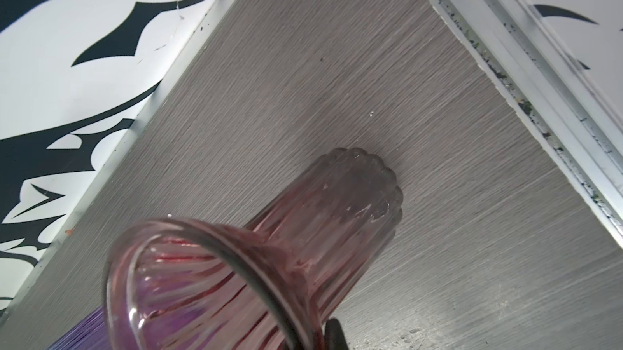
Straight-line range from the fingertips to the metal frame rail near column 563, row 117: 278 mm.
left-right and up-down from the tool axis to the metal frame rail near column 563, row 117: 221 mm right and 32 mm up.
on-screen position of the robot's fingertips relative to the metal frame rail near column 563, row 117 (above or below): Below.
